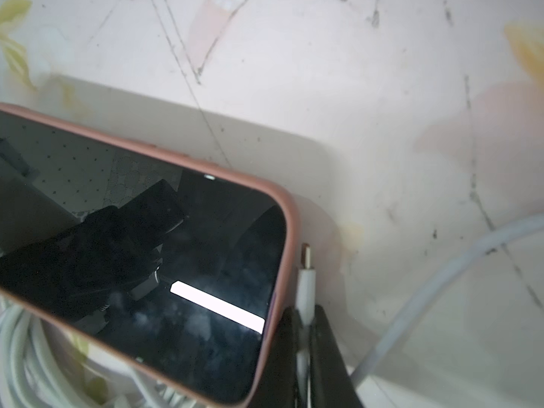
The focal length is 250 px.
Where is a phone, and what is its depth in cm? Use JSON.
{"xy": [142, 243], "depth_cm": 8.9}
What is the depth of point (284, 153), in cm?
9.9
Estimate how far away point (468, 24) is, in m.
0.080
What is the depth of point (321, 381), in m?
0.062
